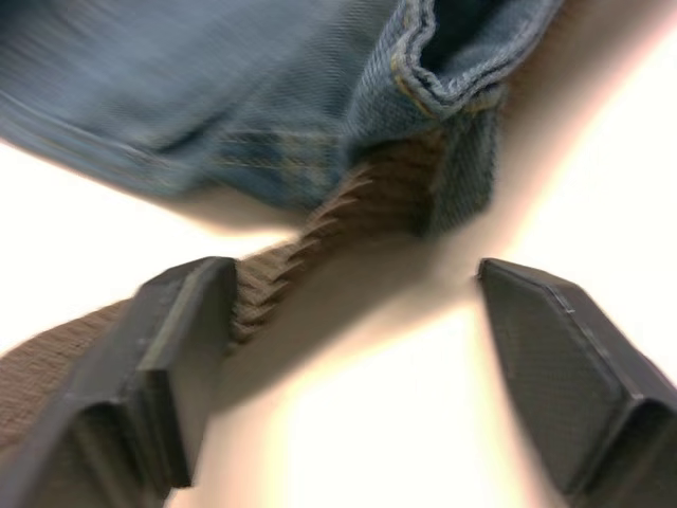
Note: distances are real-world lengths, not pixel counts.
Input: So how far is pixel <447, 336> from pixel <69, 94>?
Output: Around 0.171 m.
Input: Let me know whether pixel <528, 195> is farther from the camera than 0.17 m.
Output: Nope.
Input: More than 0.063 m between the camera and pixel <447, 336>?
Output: Yep.
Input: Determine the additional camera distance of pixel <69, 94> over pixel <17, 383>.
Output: Around 0.073 m.
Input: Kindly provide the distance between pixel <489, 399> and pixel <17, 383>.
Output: Around 0.105 m.
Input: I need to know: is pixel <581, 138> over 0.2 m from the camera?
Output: Nope.
